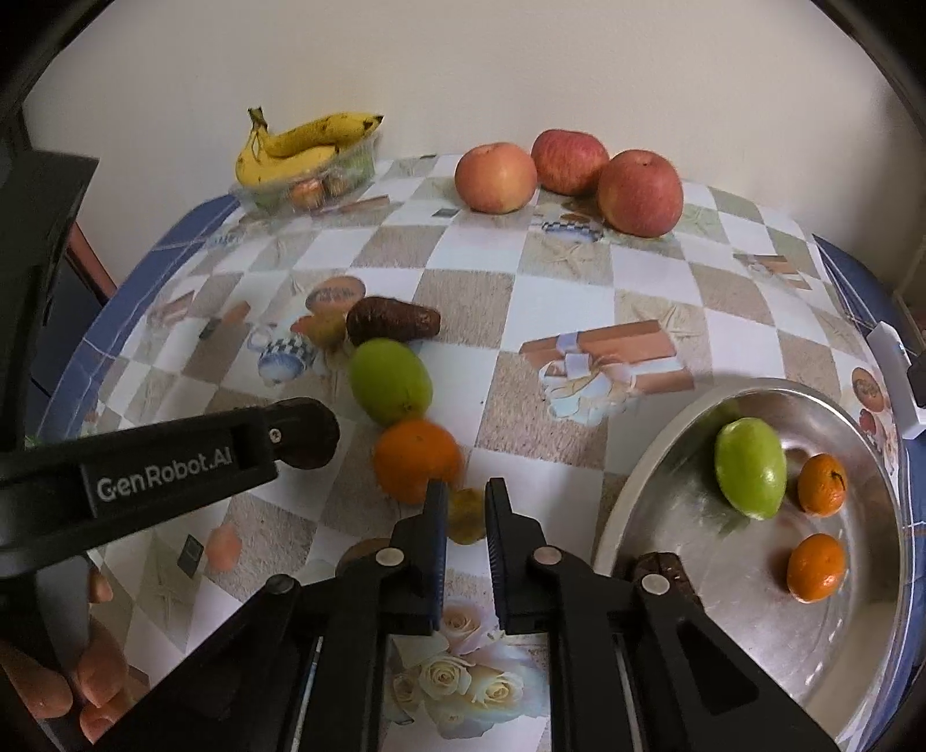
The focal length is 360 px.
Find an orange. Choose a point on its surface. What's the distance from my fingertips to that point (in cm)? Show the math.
Where the fingertips would meet: at (464, 495), depth ~ 12.9 cm
Orange: at (416, 460), depth ~ 14.5 cm
Forward = object depth - fingertip depth = 14.5 - 12.9 = 1.6 cm
Right of the fingertips ~ -1.9 cm
Down from the fingertips ~ -1.1 cm
Total distance = sqrt(forward**2 + right**2 + down**2) = sqrt(1.6**2 + (-1.9)**2 + (-1.1)**2) = 2.7 cm
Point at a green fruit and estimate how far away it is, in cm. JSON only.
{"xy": [750, 467], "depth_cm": 11.9}
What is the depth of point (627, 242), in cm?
24.4
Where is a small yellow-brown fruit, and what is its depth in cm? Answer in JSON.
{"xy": [466, 518], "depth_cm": 13.6}
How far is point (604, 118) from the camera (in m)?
0.283
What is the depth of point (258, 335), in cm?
24.2
